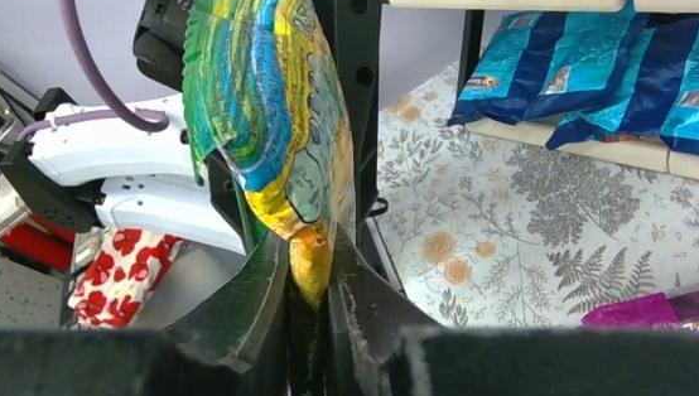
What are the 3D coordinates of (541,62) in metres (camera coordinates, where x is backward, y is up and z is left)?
(-0.605, 0.149, -0.210)

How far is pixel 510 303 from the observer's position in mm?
553

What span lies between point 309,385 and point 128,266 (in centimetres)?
81.0

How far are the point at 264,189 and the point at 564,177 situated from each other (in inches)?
22.01

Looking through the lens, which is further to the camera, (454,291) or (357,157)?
(454,291)

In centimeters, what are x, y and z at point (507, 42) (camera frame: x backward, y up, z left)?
(-64.9, 18.5, -18.6)

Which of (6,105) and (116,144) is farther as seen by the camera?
(6,105)

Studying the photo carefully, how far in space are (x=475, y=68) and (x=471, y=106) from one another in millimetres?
60

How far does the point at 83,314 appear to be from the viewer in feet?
2.738

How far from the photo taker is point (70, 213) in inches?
20.08

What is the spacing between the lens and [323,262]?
10.8 centimetres

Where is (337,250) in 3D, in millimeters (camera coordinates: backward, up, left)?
(-118, -11, 3)

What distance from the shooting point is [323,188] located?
10.8 cm

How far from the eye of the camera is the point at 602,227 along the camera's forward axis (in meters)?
0.546

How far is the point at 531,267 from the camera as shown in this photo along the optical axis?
0.561m

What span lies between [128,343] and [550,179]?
2.012 feet

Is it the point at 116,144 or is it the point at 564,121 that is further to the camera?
the point at 564,121

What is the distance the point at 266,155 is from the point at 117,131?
0.402m

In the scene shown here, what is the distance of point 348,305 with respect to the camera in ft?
0.292

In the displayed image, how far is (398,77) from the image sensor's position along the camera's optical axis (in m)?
0.825

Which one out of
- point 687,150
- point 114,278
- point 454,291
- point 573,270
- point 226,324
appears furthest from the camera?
point 114,278

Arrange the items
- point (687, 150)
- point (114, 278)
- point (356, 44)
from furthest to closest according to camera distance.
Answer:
point (114, 278), point (687, 150), point (356, 44)

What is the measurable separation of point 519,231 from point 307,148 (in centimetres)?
52.4
